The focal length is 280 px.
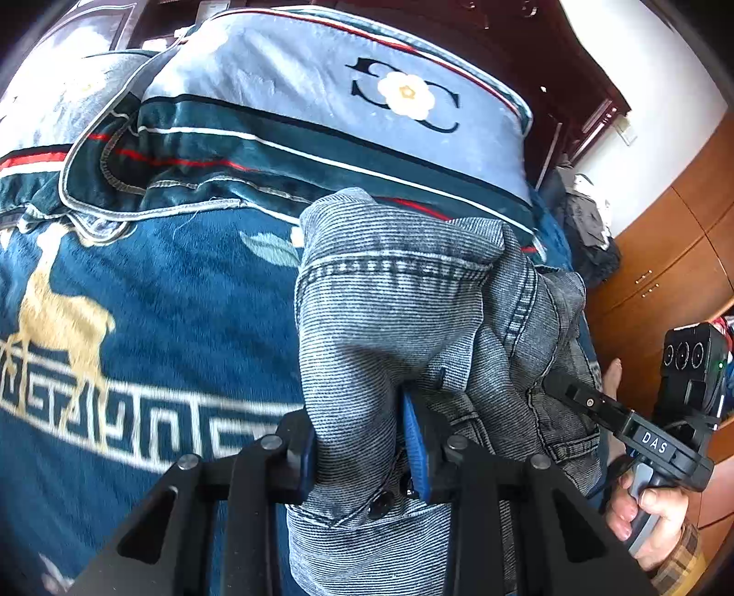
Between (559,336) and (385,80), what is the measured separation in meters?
0.385

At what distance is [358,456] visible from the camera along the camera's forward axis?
0.290 ft

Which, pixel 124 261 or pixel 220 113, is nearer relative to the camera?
pixel 124 261

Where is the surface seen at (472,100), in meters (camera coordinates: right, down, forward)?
(0.178, -0.350, 0.334)

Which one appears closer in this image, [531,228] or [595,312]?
[531,228]

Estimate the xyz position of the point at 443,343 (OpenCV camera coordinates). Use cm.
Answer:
(3.2, 1.2, 11.0)

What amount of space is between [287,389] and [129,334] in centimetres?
14.7

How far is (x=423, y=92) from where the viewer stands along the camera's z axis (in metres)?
0.312

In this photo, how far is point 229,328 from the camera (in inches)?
8.52

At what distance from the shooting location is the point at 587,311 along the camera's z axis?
1226mm

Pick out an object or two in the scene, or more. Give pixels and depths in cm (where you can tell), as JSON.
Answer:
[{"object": "light blue pillow", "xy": [367, 92], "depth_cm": 29.0}, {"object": "gold deer", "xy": [82, 319]}, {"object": "pants", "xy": [390, 312], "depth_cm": 9.5}]

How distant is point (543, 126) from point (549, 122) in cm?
2.8

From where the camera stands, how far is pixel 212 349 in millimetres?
203

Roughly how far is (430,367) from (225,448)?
157mm

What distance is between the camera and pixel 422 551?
0.080 meters

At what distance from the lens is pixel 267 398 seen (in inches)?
8.02

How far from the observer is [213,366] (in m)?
0.197

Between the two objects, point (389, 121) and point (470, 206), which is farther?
point (470, 206)
